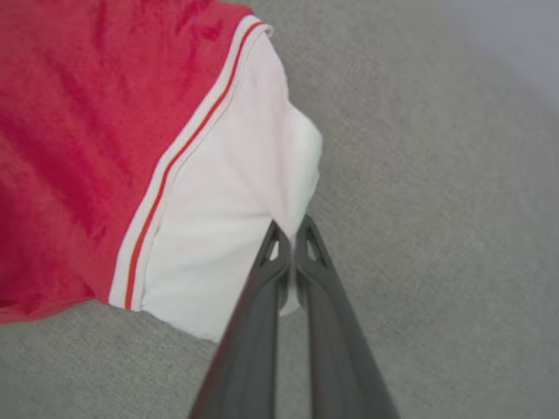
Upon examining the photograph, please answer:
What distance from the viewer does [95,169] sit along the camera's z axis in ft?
0.540

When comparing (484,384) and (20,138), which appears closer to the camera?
(20,138)

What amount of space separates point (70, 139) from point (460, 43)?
0.899 feet

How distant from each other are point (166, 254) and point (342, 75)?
6.14 inches

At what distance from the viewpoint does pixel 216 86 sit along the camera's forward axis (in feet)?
0.530

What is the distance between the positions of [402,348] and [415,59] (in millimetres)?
201

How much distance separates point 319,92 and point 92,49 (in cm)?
13.7

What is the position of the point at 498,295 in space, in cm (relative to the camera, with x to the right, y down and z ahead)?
(15.8, 6.3, 19.6)

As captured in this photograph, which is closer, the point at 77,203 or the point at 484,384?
the point at 77,203

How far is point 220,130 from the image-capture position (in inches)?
6.29

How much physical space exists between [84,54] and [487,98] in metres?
0.272

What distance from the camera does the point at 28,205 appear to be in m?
0.159

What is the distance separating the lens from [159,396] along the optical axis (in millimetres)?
172

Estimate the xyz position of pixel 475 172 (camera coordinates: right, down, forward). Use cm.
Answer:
(14.0, -2.7, 19.6)

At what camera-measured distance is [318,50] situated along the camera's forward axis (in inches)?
7.25

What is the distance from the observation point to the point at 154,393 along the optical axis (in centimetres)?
17.2

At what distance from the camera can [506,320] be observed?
0.647ft

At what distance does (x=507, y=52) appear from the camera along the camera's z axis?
8.37 inches

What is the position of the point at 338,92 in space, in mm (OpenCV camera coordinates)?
(38, -77, 184)

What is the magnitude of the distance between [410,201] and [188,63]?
0.534ft

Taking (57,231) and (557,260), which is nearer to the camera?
(57,231)
